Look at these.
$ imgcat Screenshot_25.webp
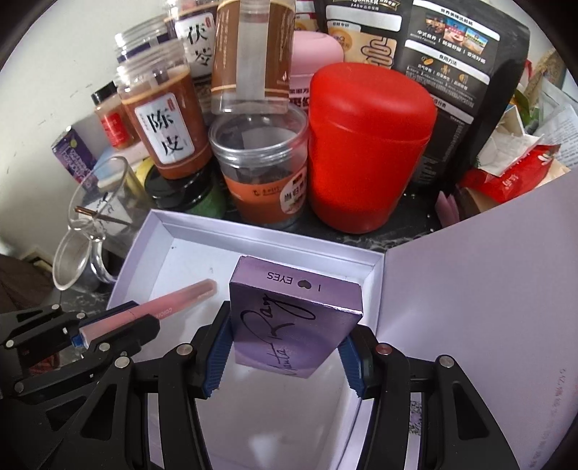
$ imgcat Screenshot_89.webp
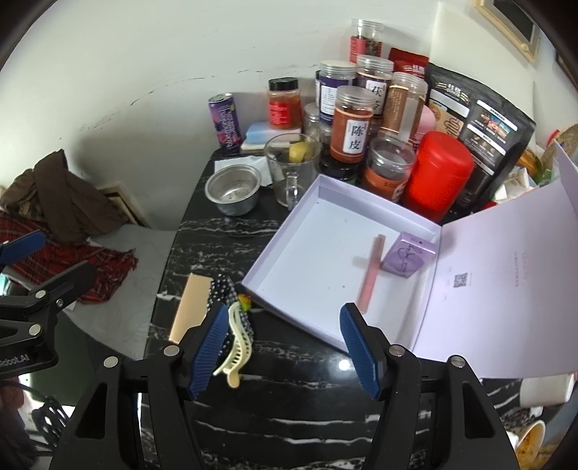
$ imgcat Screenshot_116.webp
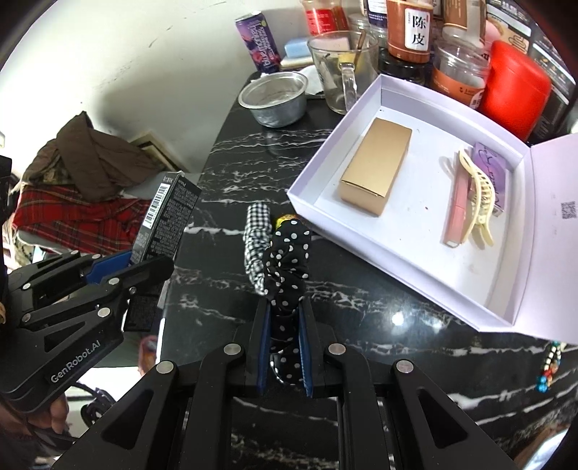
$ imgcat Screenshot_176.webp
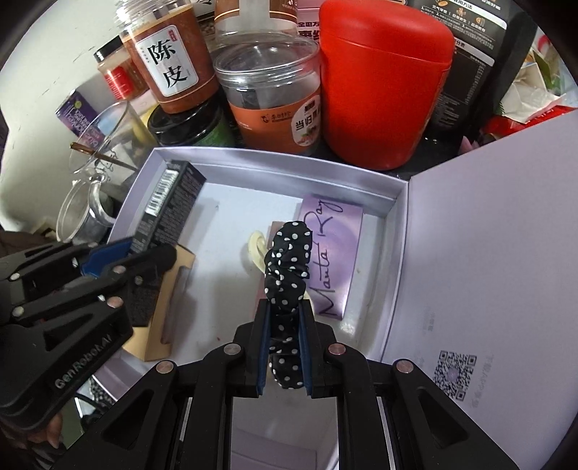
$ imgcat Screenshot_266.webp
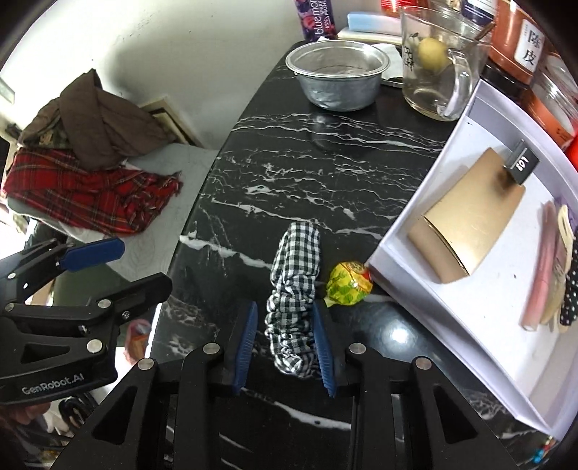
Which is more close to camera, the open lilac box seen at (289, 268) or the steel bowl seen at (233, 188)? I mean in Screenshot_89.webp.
Of the steel bowl seen at (233, 188) and the open lilac box seen at (289, 268), the one nearer the lens is the open lilac box.
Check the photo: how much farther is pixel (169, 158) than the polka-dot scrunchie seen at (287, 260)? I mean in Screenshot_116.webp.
The depth gap between the polka-dot scrunchie seen at (287, 260) and the farther pixel (169, 158) is 0.634 m.
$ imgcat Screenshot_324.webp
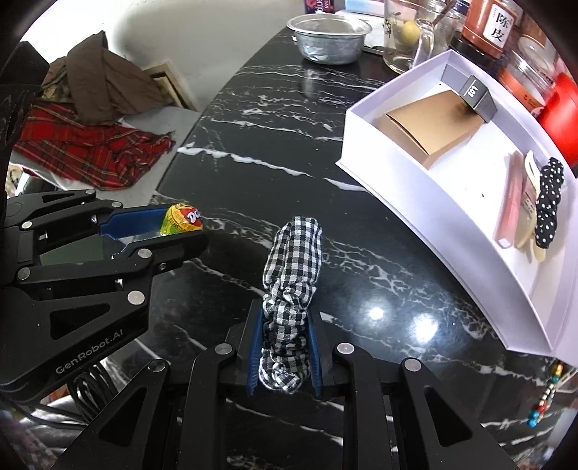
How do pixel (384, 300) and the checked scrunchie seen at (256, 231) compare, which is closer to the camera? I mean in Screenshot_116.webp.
Looking at pixel (384, 300) and the checked scrunchie seen at (256, 231), the camera sits closer to pixel (384, 300).
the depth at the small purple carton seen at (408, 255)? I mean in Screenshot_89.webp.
The small purple carton seen at (408, 255) sits 0.254 m from the camera.
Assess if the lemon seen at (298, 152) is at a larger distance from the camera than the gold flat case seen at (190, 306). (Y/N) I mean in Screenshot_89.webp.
Y
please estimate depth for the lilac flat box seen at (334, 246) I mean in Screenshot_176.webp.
The distance from the camera to the lilac flat box seen at (334, 246) is 0.161 m.
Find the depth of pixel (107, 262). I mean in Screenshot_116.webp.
The camera sees pixel (107, 262) at a depth of 0.116 m.
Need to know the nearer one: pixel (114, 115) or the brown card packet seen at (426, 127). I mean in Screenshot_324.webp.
Of pixel (114, 115) and the brown card packet seen at (426, 127), the lower depth value goes to the brown card packet seen at (426, 127).
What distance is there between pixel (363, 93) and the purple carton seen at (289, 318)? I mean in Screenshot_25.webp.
Taking depth into account, pixel (363, 93) and the purple carton seen at (289, 318) are 0.134 m apart.
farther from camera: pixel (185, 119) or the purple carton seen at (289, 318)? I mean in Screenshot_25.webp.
Given pixel (185, 119) and the purple carton seen at (289, 318), the farther one from the lens is pixel (185, 119).
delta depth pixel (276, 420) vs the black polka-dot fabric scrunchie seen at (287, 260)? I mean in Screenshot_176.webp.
Depth-wise, pixel (276, 420) exceeds the black polka-dot fabric scrunchie seen at (287, 260) by 0.026 m.
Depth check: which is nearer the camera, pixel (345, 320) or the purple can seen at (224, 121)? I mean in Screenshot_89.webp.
Looking at pixel (345, 320) and the purple can seen at (224, 121), the camera sits closer to pixel (345, 320).
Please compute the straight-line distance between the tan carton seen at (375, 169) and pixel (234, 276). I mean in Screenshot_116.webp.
The distance from the tan carton seen at (375, 169) to pixel (234, 276) is 0.177 m.
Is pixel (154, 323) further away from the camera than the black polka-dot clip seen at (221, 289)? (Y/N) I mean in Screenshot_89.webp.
Y
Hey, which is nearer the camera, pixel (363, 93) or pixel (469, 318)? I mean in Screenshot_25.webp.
Depth-wise, of pixel (363, 93) and pixel (469, 318), the nearer is pixel (469, 318).
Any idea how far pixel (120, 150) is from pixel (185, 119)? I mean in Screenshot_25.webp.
The distance separating pixel (120, 150) and pixel (185, 119) is roughly 0.207 m.
